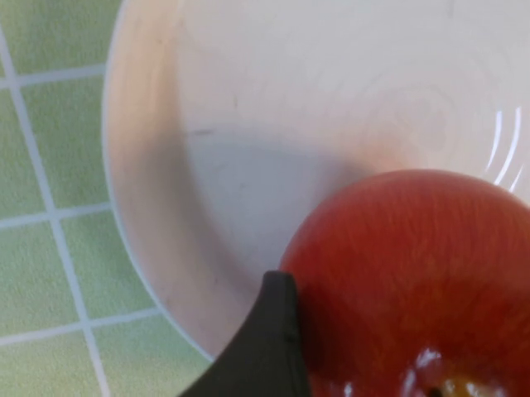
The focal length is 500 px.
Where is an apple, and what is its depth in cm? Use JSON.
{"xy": [413, 265], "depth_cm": 9.4}
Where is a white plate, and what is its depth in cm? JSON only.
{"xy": [289, 99], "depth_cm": 15.2}
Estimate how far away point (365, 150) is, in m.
0.16
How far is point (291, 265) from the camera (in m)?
0.11
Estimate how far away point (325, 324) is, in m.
0.10
